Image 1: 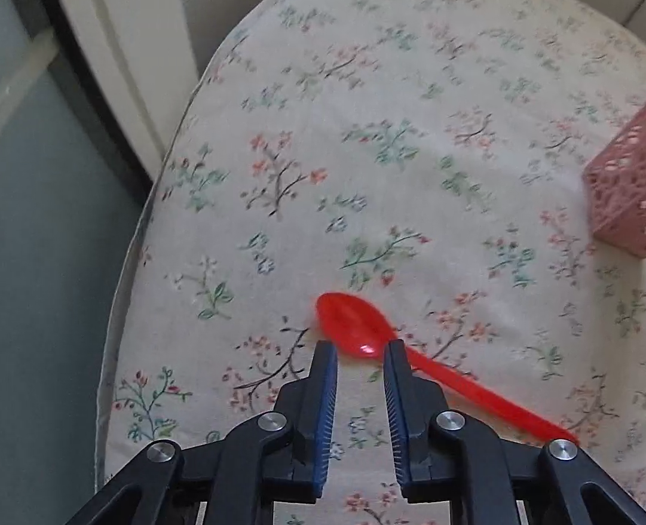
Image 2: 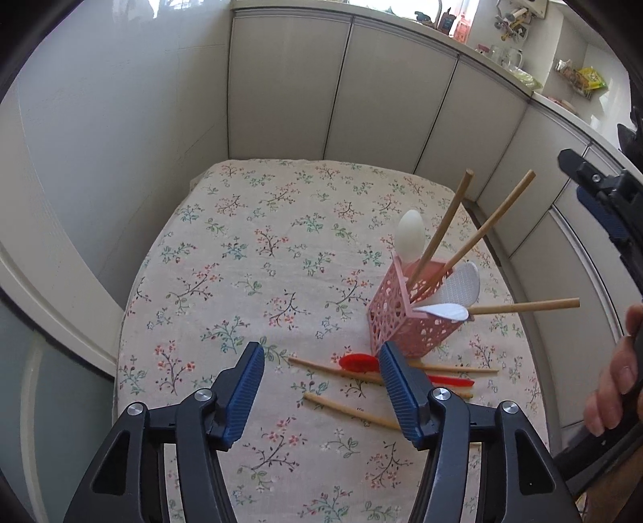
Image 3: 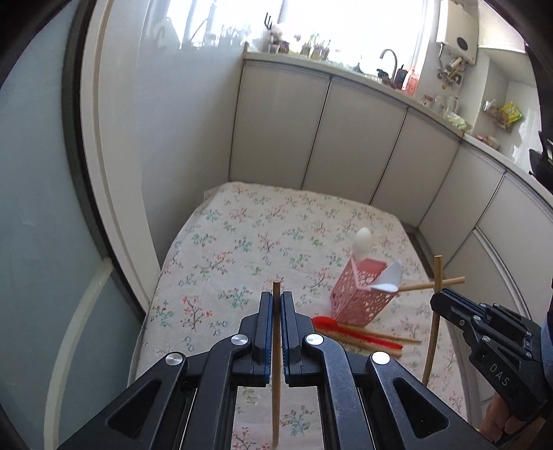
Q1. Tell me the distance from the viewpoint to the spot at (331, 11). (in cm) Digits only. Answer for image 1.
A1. 28.1

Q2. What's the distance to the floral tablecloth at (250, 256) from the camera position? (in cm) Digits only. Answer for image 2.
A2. 33.3

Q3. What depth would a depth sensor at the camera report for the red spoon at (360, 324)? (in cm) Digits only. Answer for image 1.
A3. 19.2

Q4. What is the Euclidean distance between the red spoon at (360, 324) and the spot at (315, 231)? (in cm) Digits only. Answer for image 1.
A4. 5.9

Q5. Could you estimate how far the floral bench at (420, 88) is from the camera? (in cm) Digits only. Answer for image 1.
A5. 26.0

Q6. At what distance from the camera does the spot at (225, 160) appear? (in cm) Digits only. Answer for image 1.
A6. 21.6

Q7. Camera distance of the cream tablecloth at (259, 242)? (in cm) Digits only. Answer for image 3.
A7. 45.6

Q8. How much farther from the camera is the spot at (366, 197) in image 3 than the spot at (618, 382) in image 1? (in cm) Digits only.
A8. 91.6

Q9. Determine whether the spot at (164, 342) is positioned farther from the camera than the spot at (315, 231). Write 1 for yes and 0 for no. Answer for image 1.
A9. 0

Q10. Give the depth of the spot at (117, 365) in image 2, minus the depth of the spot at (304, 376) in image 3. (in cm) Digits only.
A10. 13.5

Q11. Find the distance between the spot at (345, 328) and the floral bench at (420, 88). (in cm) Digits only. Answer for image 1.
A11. 19.5

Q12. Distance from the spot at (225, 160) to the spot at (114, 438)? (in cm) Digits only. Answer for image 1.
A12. 17.7

